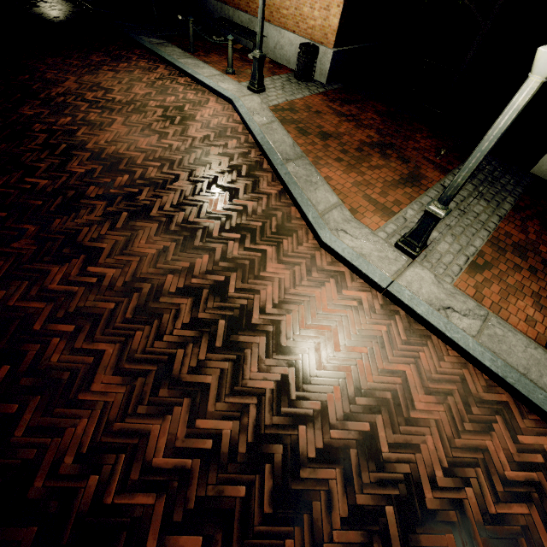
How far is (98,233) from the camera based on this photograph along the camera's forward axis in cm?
405

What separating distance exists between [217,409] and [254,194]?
12.0 ft

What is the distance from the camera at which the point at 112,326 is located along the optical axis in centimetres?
324

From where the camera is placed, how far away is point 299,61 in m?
8.16

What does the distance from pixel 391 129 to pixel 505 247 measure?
13.9ft

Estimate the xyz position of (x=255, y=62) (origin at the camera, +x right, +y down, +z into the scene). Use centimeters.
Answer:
(-47, -544, 707)

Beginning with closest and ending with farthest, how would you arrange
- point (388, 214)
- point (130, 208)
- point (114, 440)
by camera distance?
point (114, 440), point (130, 208), point (388, 214)

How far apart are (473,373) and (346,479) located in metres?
2.11

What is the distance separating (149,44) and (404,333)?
36.7 ft

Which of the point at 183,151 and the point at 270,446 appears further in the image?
the point at 183,151

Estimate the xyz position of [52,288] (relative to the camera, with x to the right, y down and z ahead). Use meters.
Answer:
(-2.77, 0.19, 3.43)

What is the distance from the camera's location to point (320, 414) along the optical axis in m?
2.94

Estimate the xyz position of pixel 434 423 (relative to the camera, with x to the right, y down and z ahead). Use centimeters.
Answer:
(178, 166, 303)

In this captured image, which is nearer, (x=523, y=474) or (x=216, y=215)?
(x=523, y=474)

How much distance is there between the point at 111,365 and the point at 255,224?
2.84 metres

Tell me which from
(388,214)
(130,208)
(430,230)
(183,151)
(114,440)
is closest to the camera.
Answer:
(114,440)

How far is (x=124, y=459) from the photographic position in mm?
2506

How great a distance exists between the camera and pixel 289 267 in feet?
13.5

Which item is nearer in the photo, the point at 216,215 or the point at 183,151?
the point at 216,215

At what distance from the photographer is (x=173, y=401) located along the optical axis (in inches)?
112

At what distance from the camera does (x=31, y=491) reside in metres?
2.30

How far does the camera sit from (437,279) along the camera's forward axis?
13.6ft

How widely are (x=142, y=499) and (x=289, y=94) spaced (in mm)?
9010
